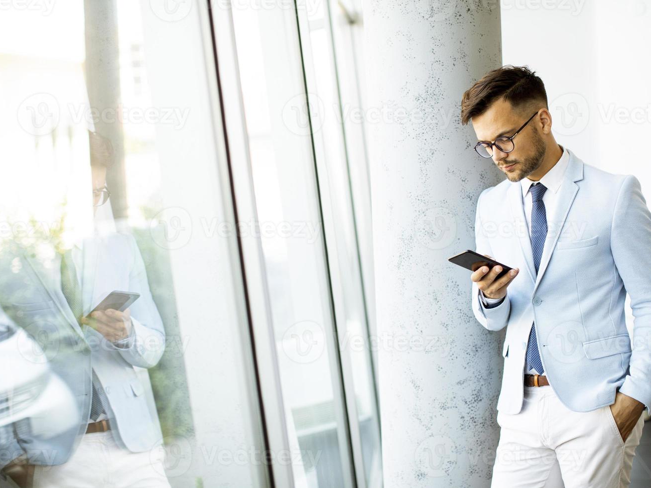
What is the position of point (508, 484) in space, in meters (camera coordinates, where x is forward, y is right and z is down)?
(1.71, 0.57, 0.74)

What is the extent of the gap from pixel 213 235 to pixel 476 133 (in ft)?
2.87

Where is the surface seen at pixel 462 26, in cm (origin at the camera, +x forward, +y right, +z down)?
(192, 48, -75)

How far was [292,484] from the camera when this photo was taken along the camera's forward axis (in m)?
1.97

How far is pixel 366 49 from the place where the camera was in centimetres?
205

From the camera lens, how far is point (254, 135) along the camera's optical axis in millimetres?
2035

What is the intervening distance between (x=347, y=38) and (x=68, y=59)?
2930mm

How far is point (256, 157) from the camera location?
2.06 meters

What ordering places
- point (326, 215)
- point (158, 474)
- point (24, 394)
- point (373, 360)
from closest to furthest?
point (24, 394)
point (158, 474)
point (326, 215)
point (373, 360)

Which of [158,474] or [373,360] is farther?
[373,360]

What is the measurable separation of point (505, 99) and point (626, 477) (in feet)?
3.90

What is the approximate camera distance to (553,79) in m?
4.96

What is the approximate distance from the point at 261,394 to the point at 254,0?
56.6 inches

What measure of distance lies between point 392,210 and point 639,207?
2.56 ft

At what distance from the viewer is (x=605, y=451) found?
1555mm

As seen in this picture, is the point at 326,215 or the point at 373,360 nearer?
the point at 326,215

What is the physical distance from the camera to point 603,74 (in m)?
4.76

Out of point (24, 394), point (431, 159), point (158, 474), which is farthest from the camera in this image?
point (431, 159)

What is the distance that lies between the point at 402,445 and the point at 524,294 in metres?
0.74

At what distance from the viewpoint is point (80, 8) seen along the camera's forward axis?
4.29ft

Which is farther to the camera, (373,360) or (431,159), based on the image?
(373,360)

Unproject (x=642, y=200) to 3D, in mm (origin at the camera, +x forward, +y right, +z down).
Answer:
(1583, 912, -125)

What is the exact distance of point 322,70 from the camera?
3.24 metres
